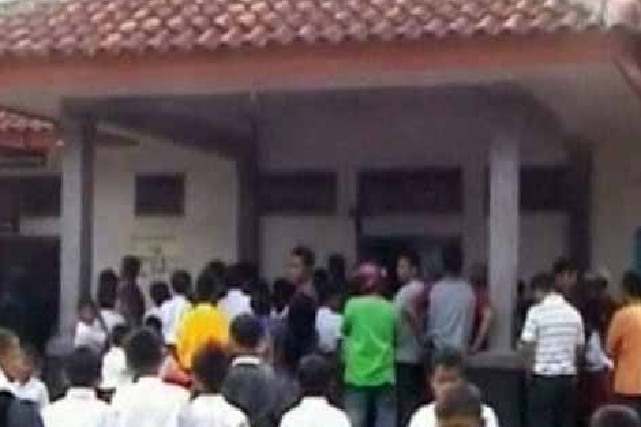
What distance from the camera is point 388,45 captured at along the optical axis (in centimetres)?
1084

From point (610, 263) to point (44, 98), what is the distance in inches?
226

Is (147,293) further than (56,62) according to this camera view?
Yes

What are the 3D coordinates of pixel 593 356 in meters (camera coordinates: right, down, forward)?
(2.09, 1.09, 12.37)

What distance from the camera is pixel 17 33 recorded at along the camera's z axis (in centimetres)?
1210

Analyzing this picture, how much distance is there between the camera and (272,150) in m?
16.1

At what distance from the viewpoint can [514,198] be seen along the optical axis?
1192 cm

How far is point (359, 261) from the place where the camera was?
15657mm

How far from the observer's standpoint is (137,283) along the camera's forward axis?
48.5 ft

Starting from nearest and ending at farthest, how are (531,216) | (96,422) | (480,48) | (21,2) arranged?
(96,422) → (480,48) → (21,2) → (531,216)

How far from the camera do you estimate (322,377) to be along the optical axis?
8.45m

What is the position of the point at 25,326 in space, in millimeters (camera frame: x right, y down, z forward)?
(-2782, 1066, 15437)

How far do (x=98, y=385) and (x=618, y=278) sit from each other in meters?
7.55

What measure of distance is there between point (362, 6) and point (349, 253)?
16.0 ft

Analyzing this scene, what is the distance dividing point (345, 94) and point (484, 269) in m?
1.94

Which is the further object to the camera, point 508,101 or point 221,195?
point 221,195

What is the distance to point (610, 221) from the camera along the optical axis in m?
15.7

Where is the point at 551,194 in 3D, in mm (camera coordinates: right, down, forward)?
(2198, -181, 15417)

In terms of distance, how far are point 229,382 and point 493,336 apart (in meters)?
3.55

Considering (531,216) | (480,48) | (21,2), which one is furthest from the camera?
(531,216)

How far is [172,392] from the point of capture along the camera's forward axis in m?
7.94

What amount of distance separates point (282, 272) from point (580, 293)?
3.88 meters
